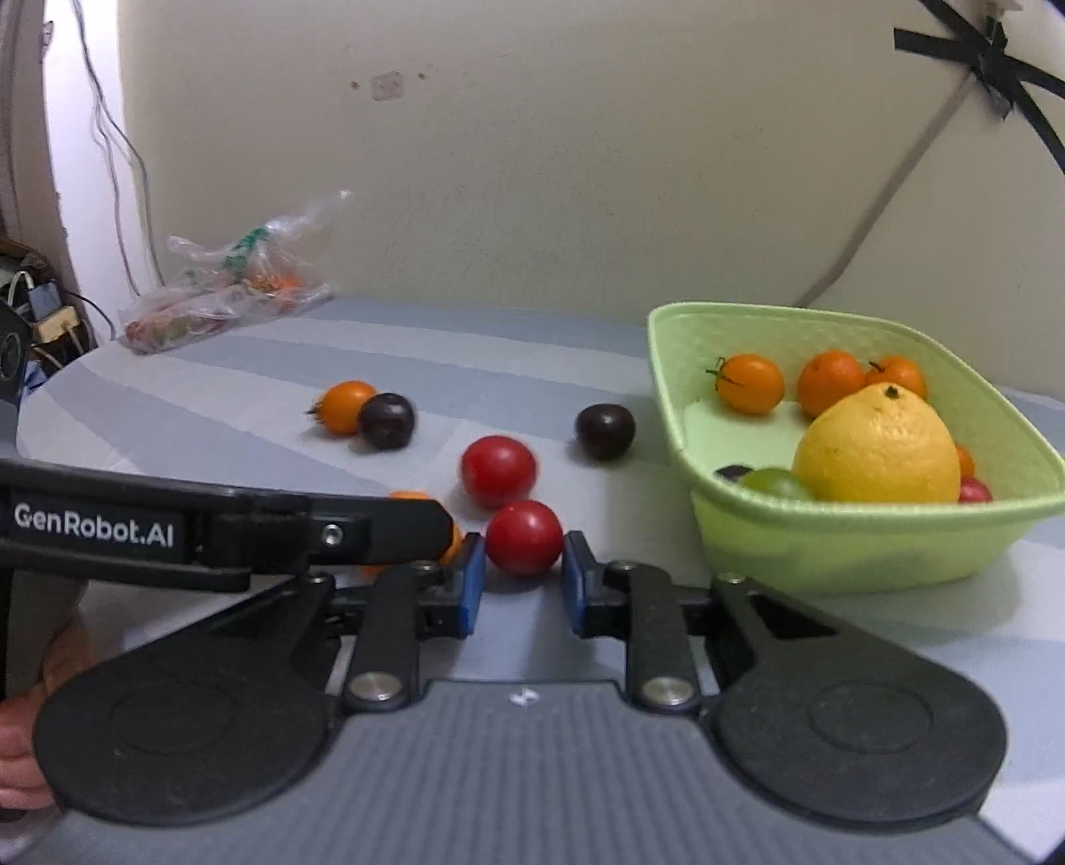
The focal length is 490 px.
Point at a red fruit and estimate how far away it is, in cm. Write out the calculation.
Pixel: (523, 535)
Endpoints: (485, 537), (562, 537)
Span in pixels = 562 - 485 = 77 px
Actual span ≈ 2.3 cm
Depth = focal length * actual span / span in pixels = 490 * 2.3 / 77 = 14.6 cm
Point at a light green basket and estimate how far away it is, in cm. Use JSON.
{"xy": [823, 547], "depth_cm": 10.5}
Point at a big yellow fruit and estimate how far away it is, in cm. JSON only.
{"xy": [882, 446], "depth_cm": 11.2}
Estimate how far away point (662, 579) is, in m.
0.094
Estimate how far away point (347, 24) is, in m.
0.321
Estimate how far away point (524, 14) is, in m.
0.274
